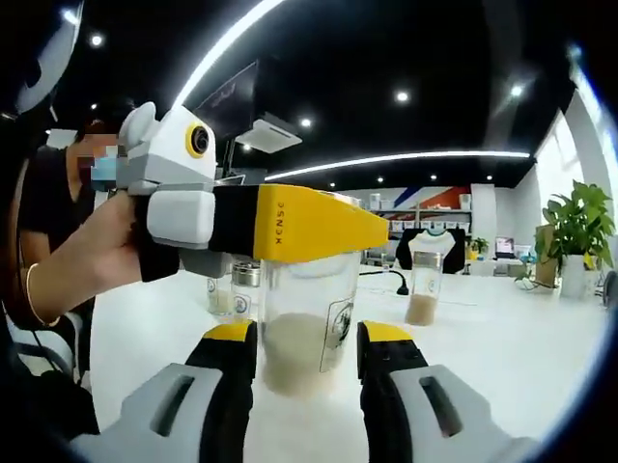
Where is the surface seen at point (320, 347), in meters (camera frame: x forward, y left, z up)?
(0.090, -0.006, -0.058)

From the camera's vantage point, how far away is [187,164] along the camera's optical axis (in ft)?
0.39

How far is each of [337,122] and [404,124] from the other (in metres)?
1.17

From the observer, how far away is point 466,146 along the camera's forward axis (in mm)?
2856

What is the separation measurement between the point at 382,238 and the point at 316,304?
4.2 cm

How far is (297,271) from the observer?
0.09 meters

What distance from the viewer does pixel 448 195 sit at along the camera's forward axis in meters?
4.17

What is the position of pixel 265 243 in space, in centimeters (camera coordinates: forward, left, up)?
(6.7, 1.4, -0.4)

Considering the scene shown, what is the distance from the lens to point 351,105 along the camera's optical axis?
8.642ft

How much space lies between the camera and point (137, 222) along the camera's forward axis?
0.324 feet

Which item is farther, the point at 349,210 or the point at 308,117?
the point at 308,117

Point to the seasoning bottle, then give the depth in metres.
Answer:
(307, 294), 0.088 metres

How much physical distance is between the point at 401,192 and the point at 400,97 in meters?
3.54

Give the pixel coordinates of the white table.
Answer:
(502, 357)

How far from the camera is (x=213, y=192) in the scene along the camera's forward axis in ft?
0.24

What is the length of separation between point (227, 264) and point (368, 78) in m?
2.88

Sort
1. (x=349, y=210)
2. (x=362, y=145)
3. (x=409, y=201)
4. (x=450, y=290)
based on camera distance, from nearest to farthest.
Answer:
(x=349, y=210)
(x=450, y=290)
(x=362, y=145)
(x=409, y=201)

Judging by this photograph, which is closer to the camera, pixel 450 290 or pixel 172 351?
pixel 172 351

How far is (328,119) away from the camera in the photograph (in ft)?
10.07
